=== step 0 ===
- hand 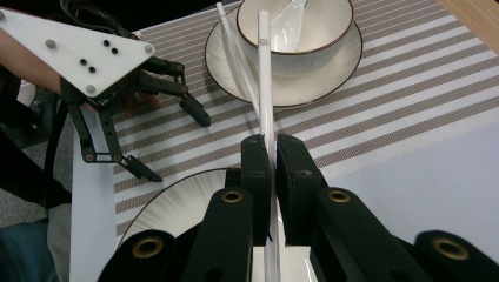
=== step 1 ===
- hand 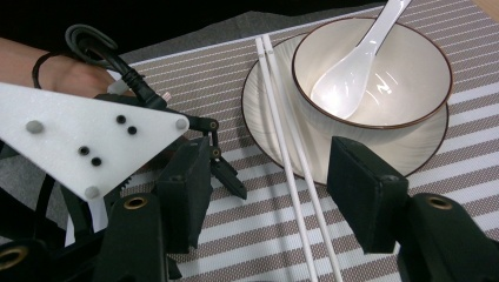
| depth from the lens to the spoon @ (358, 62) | 22.6 cm |
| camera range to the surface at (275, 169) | 23.9 cm |
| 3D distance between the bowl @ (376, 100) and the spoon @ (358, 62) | 4.1 cm |
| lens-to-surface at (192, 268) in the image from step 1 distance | 20.6 cm |
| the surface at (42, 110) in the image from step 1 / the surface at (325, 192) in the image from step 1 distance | 20.2 cm |
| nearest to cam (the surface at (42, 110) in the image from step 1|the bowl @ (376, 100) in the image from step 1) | the surface at (42, 110) in the image from step 1 |
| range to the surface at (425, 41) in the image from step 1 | 20.1 cm |
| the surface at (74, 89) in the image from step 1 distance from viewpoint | 18.3 cm |
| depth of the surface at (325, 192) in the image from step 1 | 22.4 cm |
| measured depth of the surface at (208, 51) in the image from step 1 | 32.4 cm |
